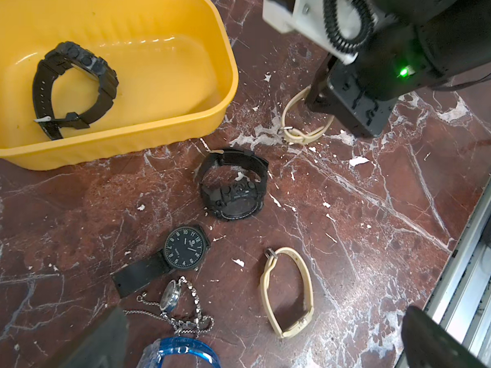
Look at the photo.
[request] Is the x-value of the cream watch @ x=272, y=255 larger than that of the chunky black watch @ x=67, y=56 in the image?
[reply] yes
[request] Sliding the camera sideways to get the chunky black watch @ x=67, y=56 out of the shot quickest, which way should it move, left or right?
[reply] right
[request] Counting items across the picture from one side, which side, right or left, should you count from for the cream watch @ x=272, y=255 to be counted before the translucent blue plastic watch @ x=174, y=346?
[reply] right
